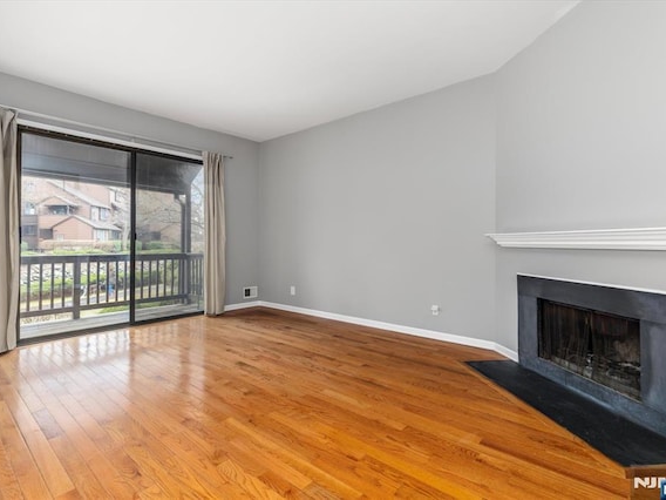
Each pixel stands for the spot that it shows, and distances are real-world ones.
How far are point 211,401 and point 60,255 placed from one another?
114 inches

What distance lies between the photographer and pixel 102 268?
4008 mm

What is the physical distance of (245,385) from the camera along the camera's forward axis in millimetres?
2405

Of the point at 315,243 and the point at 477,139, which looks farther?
the point at 315,243

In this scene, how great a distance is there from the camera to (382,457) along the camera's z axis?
161cm

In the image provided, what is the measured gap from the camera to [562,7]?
7.71 feet

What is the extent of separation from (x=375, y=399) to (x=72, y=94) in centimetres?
430

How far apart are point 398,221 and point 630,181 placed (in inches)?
82.5

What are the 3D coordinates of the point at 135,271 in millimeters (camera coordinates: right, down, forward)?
(-2465, 272, 4121)

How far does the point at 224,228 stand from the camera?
16.0 feet

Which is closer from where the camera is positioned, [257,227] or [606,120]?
[606,120]

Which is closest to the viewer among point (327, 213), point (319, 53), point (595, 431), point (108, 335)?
point (595, 431)

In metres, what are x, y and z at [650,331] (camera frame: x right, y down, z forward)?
(1.76, 0.45, 1.87)

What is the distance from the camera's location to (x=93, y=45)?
8.87 ft

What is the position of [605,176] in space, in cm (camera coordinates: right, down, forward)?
(176, -47, 218)

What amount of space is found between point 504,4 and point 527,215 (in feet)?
5.08

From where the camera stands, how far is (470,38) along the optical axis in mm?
2660

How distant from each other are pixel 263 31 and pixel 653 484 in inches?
137

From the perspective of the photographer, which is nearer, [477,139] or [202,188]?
[477,139]

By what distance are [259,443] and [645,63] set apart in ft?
9.88

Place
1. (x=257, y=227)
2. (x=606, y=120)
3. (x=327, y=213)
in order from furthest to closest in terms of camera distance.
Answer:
(x=257, y=227) → (x=327, y=213) → (x=606, y=120)

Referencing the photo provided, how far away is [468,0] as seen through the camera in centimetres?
226

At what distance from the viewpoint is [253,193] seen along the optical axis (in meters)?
5.40
